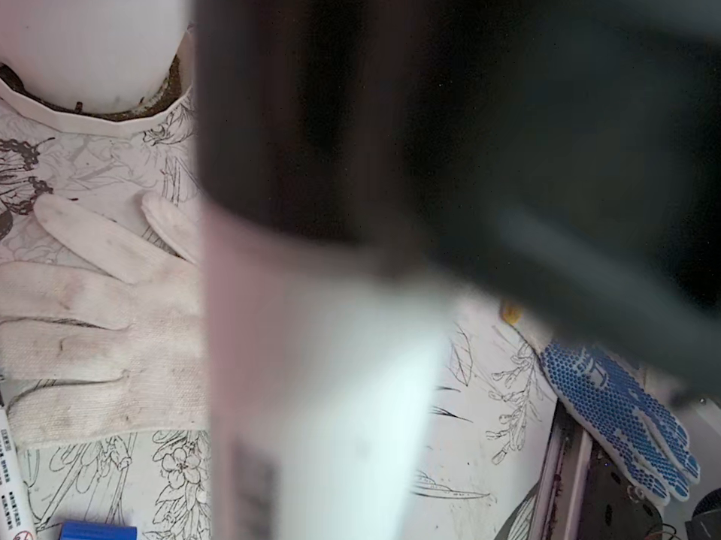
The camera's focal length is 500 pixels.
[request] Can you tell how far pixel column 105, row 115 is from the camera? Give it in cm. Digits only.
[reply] 32.4
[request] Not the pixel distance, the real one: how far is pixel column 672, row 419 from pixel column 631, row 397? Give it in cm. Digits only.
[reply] 5.9
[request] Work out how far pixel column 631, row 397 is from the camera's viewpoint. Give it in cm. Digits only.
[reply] 49.6
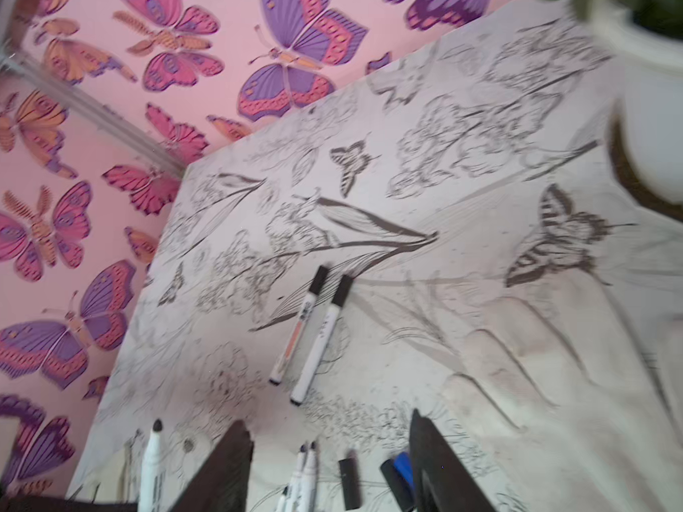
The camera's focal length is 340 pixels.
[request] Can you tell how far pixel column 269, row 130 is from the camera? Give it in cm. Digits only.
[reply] 63.1
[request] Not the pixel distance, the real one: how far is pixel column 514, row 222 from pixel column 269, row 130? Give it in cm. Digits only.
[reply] 48.0
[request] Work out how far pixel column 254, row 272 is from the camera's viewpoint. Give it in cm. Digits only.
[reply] 49.4
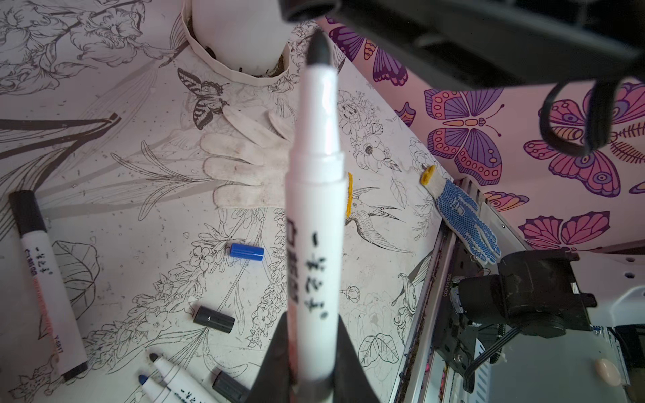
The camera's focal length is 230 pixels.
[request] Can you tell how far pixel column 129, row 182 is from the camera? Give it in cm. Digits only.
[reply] 22.2
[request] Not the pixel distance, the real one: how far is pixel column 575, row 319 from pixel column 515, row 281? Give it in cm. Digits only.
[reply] 5.5
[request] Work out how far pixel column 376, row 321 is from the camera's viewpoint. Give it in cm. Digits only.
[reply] 29.4
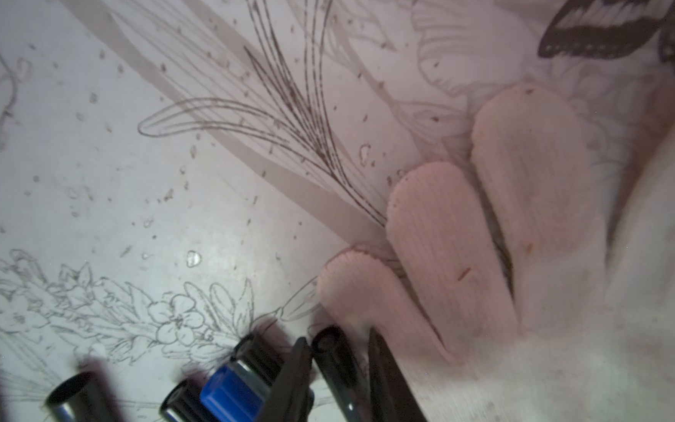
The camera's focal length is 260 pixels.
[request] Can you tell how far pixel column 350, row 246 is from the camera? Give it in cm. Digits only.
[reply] 9.0
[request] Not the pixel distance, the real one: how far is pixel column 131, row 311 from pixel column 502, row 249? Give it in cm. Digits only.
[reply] 13.8
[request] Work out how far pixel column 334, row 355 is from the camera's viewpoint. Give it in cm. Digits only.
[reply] 9.3
